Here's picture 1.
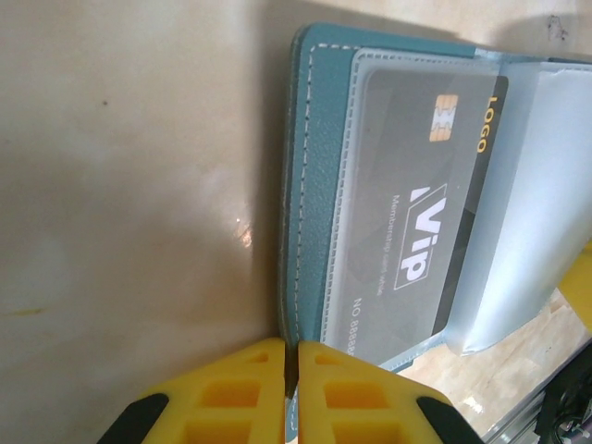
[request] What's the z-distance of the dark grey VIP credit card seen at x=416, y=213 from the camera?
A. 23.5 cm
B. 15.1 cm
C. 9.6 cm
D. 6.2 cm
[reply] C
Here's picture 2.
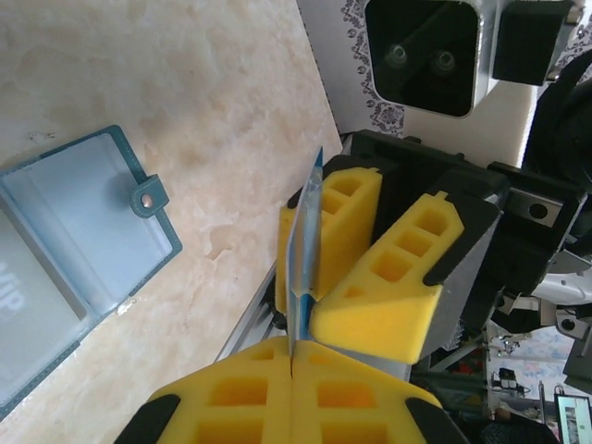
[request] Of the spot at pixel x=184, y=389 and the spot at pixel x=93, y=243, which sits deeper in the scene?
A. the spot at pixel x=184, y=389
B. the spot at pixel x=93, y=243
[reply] B
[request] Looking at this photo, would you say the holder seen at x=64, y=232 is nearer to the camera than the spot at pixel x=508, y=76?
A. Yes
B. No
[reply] B
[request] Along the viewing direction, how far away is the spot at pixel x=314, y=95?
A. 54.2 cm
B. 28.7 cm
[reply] A
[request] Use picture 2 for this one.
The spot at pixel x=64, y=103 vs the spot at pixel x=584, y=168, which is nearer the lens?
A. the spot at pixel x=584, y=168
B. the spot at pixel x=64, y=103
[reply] A
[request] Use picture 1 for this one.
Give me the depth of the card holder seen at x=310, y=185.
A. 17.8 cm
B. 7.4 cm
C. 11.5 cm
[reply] B
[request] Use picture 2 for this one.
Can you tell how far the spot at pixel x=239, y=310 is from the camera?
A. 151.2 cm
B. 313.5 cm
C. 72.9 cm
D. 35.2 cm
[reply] D
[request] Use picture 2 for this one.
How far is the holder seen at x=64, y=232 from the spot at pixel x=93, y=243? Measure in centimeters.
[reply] 1.8 cm
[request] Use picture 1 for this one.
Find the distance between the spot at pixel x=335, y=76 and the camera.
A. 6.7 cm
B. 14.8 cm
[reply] A
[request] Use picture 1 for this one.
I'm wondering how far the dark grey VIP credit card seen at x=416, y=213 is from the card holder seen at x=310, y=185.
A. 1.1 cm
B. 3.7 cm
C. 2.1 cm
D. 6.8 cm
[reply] B
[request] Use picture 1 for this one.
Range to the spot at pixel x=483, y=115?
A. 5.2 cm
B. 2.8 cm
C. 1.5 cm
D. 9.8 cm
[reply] D
